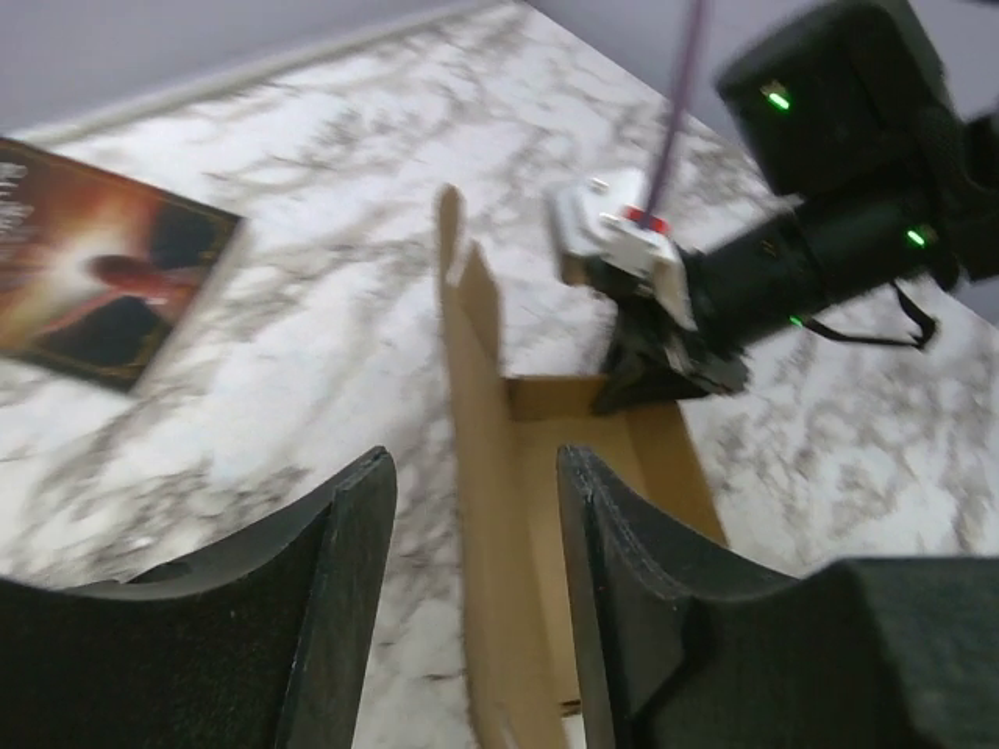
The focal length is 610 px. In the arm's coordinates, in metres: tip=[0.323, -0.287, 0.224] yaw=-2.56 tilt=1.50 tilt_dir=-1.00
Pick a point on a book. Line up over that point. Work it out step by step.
Book: pixel (110, 256)
Spot straight below the gripper: (408, 648)
Error right in the image ≈ -0.213 m
Error up in the image ≈ 0.225 m
Image right, in the arm's axes = (cos(yaw), sin(yaw)) = (cos(-2.56), sin(-2.56)) = (-0.836, -0.549)
Image up, in the arm's axes = (-sin(yaw), cos(yaw)) = (0.549, -0.836)
Move = error right × image right + error up × image up = -0.213 × (-0.836, -0.549) + 0.225 × (0.549, -0.836) = (0.302, -0.071) m
Goal = tip + move = (0.323, -0.287) + (0.302, -0.071) = (0.625, -0.358) m
Length of the move = √(0.302² + (-0.071)²) = 0.310 m
Lined up to begin with (within 0.02 m)? 0.310 ≥ 0.02, so no
